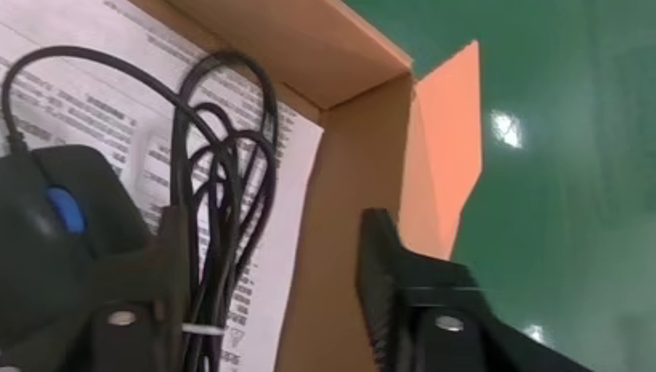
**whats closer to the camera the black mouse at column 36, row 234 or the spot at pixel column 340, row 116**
The black mouse at column 36, row 234

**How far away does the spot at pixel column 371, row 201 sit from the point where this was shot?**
0.270 m

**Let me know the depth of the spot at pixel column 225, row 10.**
0.260 m

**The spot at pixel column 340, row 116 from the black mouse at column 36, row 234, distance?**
0.144 m

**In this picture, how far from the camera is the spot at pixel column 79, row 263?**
0.193 m

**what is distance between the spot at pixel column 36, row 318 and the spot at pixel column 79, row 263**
0.020 m

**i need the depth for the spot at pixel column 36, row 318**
0.182 m

